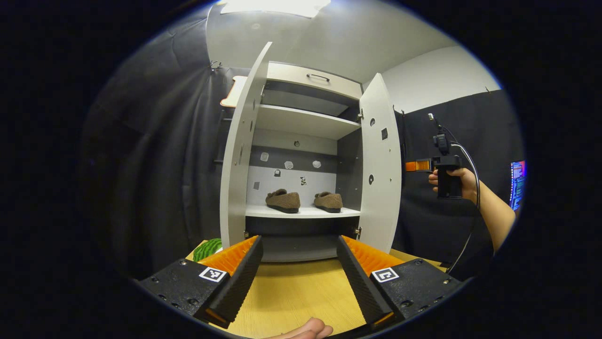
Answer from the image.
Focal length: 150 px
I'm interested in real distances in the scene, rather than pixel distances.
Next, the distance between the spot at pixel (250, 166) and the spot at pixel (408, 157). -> 107.2 centimetres
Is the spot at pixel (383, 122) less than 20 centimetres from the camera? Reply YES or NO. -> NO
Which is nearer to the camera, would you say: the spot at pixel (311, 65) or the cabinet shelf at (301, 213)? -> the cabinet shelf at (301, 213)
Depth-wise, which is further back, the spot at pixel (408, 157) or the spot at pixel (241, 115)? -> the spot at pixel (408, 157)
